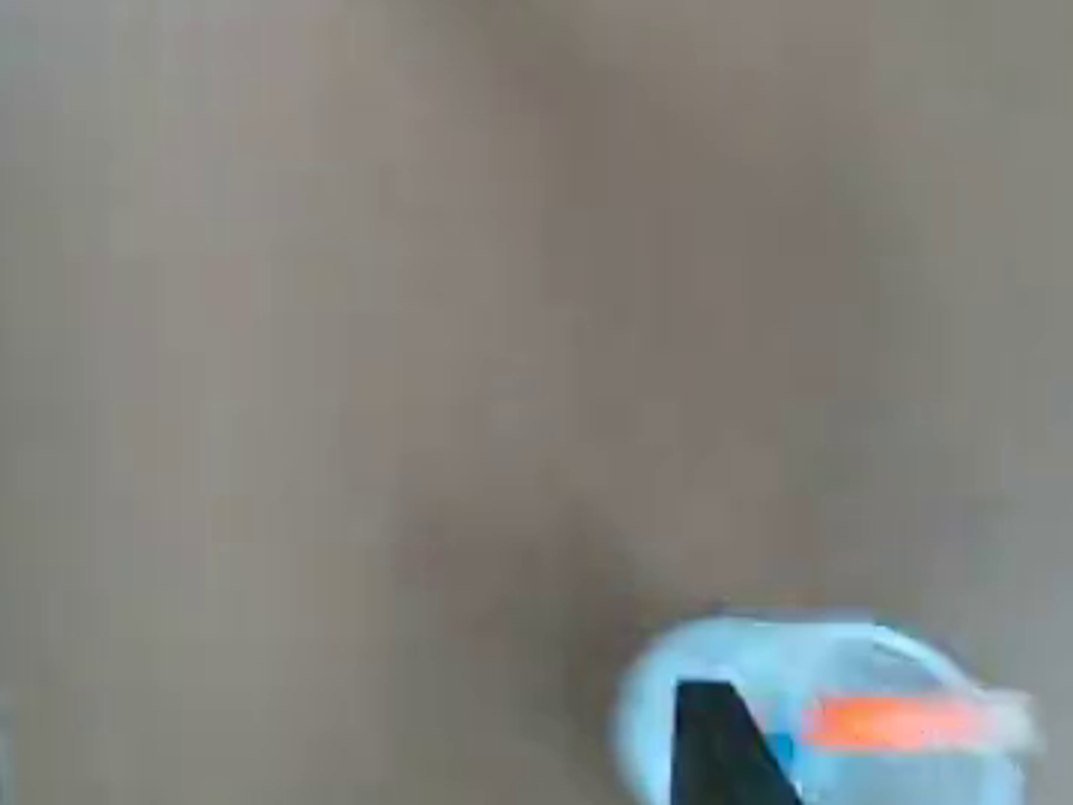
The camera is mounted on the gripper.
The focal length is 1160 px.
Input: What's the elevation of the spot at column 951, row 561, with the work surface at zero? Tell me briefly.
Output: Its height is 0.0 cm.
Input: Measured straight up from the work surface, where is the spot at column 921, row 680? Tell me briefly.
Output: Its height is 6.4 cm.
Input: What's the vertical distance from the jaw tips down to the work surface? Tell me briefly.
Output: The tips are 27.1 cm up.
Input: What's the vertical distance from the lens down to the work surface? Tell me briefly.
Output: It's 43.4 cm up.
